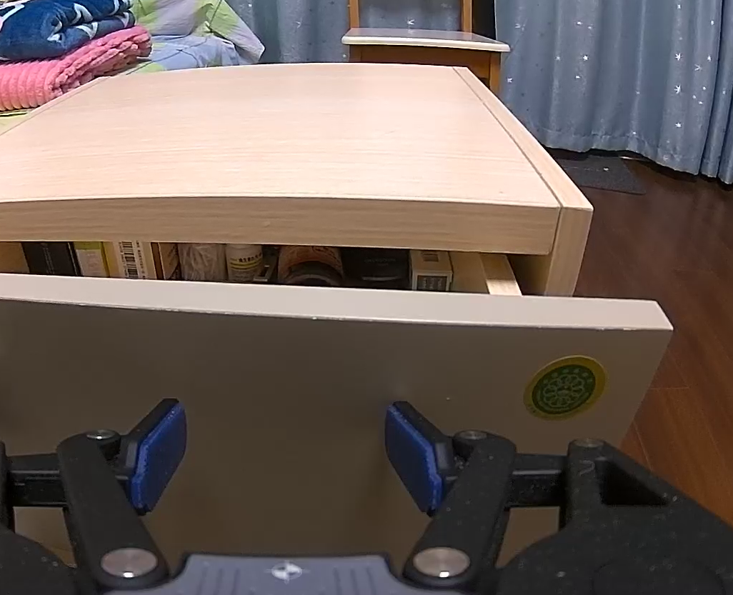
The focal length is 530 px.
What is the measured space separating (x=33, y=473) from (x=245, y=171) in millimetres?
191

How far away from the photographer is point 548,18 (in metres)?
1.497

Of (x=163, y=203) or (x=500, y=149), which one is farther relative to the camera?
(x=500, y=149)

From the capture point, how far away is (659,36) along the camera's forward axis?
1469 millimetres

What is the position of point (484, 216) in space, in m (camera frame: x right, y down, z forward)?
(0.051, -0.034, 0.225)

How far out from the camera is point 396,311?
0.139 m

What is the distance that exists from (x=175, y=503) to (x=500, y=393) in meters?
0.120

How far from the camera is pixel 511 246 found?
233 mm

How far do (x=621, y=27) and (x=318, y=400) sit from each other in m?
1.850

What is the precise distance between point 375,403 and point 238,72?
1.362 ft

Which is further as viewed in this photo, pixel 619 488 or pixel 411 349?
pixel 411 349

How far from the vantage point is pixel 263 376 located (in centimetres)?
14.6

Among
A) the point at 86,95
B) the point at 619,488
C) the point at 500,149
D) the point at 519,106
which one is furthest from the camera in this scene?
the point at 519,106

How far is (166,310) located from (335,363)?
0.047 meters

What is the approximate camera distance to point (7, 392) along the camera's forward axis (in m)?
0.154

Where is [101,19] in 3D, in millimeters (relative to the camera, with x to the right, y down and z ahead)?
(-488, -534, 829)

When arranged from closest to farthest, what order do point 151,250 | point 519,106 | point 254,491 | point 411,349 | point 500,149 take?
point 411,349
point 254,491
point 500,149
point 151,250
point 519,106

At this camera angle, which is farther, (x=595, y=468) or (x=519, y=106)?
(x=519, y=106)

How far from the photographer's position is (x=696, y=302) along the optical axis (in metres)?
1.016

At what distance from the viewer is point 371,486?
0.169m

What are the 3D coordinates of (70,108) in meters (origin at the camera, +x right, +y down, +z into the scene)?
(-0.243, -0.159, 0.378)

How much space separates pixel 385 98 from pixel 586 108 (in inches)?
60.09

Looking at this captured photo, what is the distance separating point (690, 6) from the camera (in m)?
1.344
